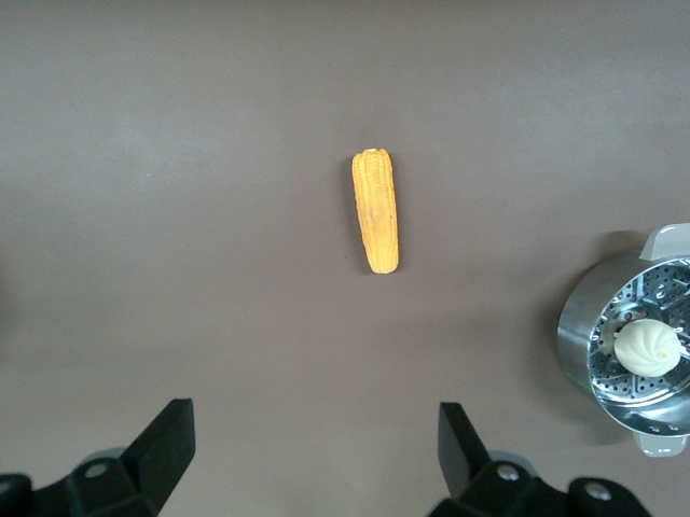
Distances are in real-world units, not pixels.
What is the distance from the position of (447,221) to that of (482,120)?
0.451 feet

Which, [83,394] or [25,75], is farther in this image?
[83,394]

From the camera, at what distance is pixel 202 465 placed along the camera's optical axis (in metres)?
0.61

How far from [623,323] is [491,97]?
1.211ft

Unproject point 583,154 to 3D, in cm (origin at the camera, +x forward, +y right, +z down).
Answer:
(54.9, 31.3, -14.0)

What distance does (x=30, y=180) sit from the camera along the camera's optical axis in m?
0.54

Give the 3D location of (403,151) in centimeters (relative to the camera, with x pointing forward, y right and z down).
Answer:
(54.3, 7.3, -14.2)

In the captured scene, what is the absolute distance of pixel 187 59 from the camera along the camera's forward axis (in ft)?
1.70

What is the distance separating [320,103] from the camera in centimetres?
53.1

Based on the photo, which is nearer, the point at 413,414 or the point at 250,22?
the point at 250,22

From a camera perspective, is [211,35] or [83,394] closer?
[211,35]

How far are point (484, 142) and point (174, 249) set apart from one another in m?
0.43

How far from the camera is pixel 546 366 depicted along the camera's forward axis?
59.9 cm

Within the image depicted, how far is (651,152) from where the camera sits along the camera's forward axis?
0.55 m

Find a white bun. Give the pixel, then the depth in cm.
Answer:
(647, 345), 55.0 cm

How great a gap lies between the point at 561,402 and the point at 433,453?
20.2 centimetres

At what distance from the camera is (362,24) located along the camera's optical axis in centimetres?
51.6

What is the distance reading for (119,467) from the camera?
10.6 cm
